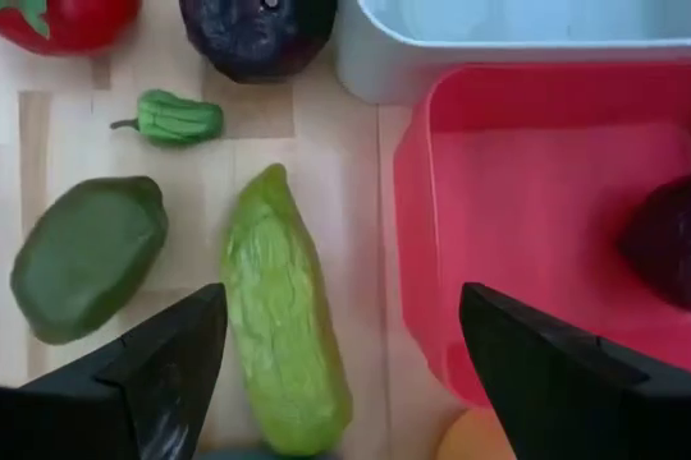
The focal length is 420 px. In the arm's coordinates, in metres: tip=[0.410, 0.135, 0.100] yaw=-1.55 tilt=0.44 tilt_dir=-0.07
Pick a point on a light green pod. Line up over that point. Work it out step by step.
Light green pod: at (282, 313)
Where the gripper would land: (325, 289)
Gap right in the image ≈ -0.018 m
Gap up in the image ≈ -0.010 m
Image right, in the arm's axes = (cos(yaw), sin(yaw)) = (cos(-1.55), sin(-1.55)) = (0.021, -1.000)
Image up, in the arm's axes = (-sin(yaw), cos(yaw)) = (1.000, 0.021)
Move = gap right × image right + gap up × image up = -0.018 × (0.021, -1.000) + (-0.010) × (1.000, 0.021) = (-0.010, 0.018) m
Target = tip + move = (0.410, 0.135) + (-0.010, 0.018) = (0.400, 0.153) m
Length of the move = √((-0.010)² + 0.018²) = 0.021 m
Lined up before the move (within 0.02 m)? 0.021 ≥ 0.02, so no
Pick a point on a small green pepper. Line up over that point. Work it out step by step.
Small green pepper: at (175, 116)
Where the gripper would land: (325, 289)
Gap right in the image ≈ -0.066 m
Gap up in the image ≈ 0.076 m
Image right, in the arm's axes = (cos(yaw), sin(yaw)) = (cos(-1.55), sin(-1.55)) = (0.021, -1.000)
Image up, in the arm's axes = (-sin(yaw), cos(yaw)) = (1.000, 0.021)
Move = gap right × image right + gap up × image up = -0.066 × (0.021, -1.000) + 0.076 × (1.000, 0.021) = (0.075, 0.068) m
Target = tip + move = (0.410, 0.135) + (0.075, 0.068) = (0.485, 0.203) m
Length of the move = √(0.075² + 0.068²) = 0.101 m
Lined up before the move (within 0.02 m)? 0.101 ≥ 0.02, so no
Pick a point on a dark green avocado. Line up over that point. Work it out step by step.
Dark green avocado: at (90, 257)
Where the gripper would land: (325, 289)
Gap right in the image ≈ -0.092 m
Gap up in the image ≈ 0.012 m
Image right, in the arm's axes = (cos(yaw), sin(yaw)) = (cos(-1.55), sin(-1.55)) = (0.021, -1.000)
Image up, in the arm's axes = (-sin(yaw), cos(yaw)) = (1.000, 0.021)
Move = gap right × image right + gap up × image up = -0.092 × (0.021, -1.000) + 0.012 × (1.000, 0.021) = (0.010, 0.092) m
Target = tip + move = (0.410, 0.135) + (0.010, 0.092) = (0.420, 0.227) m
Length of the move = √(0.010² + 0.092²) = 0.093 m
Lined up before the move (within 0.02 m)? 0.093 ≥ 0.02, so no
